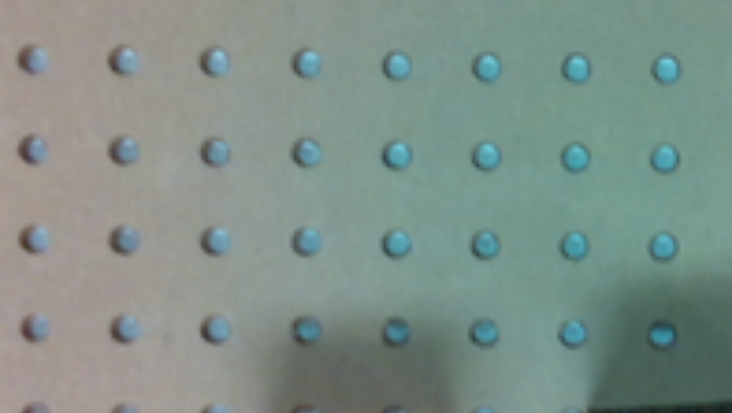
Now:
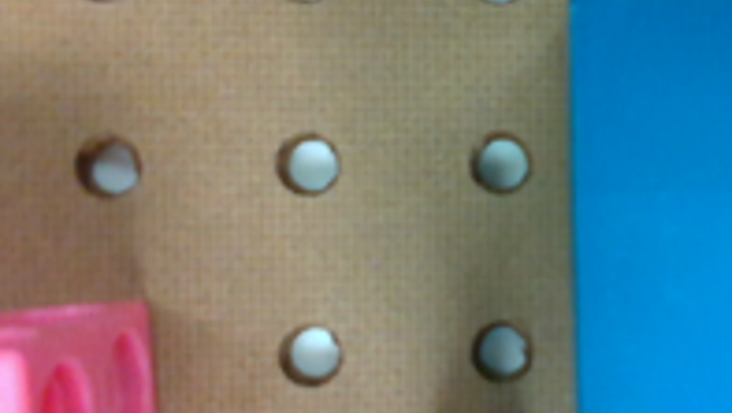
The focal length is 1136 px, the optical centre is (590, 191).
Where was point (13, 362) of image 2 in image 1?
out of view
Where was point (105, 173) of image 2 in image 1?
out of view
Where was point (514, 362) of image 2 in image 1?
out of view
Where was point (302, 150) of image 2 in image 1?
out of view
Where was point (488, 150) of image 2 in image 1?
out of view
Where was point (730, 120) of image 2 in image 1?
out of view
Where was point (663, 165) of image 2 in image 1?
out of view
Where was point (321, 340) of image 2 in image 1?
out of view
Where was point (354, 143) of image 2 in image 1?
out of view
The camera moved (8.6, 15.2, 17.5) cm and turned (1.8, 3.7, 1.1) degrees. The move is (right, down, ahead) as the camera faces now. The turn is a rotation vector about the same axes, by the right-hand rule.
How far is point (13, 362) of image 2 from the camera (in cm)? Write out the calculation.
Same point in image 1: out of view, so can't triangulate
Depth ≈ 10.8 cm
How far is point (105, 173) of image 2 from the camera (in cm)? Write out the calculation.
Same point in image 1: out of view, so can't triangulate
Depth ≈ 14.7 cm
